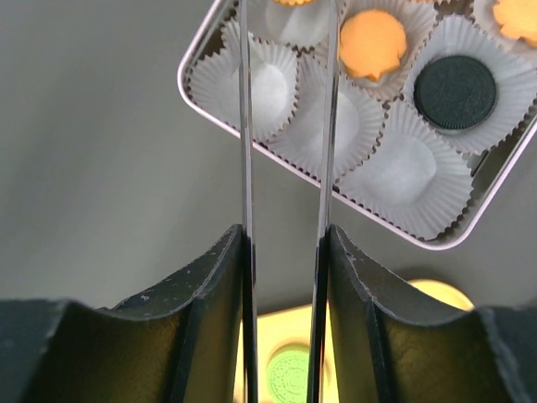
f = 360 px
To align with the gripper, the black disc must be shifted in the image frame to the left.
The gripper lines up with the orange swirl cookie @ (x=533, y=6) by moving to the right.
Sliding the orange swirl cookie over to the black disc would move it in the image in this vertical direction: down.
